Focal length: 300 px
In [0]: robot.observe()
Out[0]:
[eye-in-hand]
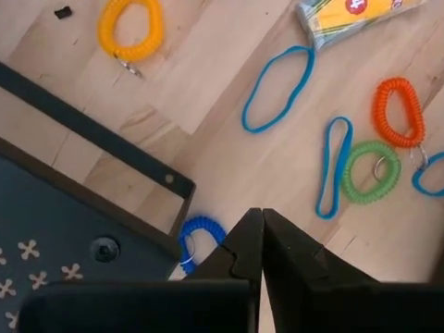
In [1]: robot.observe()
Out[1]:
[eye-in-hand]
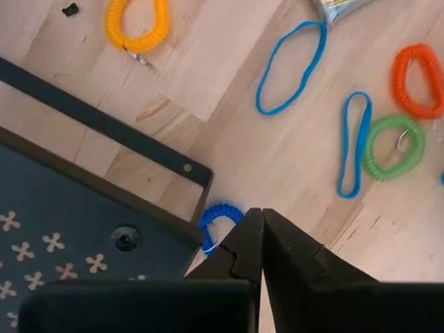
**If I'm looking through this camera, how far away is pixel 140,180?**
around 23.8 centimetres

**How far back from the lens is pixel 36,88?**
around 23.0 centimetres

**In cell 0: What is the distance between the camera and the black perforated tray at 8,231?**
around 10.1 centimetres

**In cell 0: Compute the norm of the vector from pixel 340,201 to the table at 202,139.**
around 12.3 centimetres

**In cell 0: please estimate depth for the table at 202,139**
around 23.4 centimetres

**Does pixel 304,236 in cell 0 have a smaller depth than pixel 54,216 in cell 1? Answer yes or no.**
yes

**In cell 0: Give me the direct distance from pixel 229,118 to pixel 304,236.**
around 16.4 centimetres

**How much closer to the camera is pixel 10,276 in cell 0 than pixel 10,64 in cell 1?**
12.6 centimetres

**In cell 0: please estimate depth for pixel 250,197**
around 24.0 centimetres

